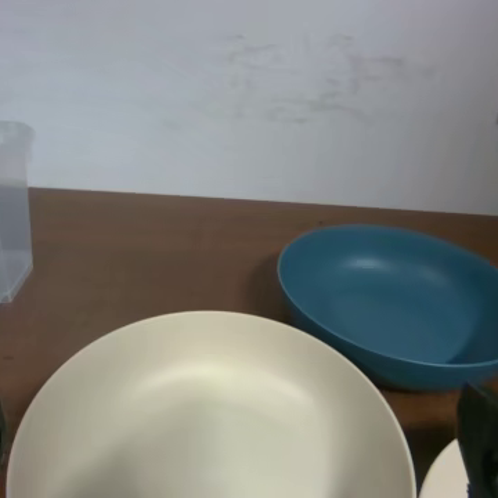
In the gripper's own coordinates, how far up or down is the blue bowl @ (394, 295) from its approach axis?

6.0 in down.

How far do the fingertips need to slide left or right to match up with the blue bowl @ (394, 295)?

6.6 in right.

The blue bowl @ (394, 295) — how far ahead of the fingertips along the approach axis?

12.0 in.

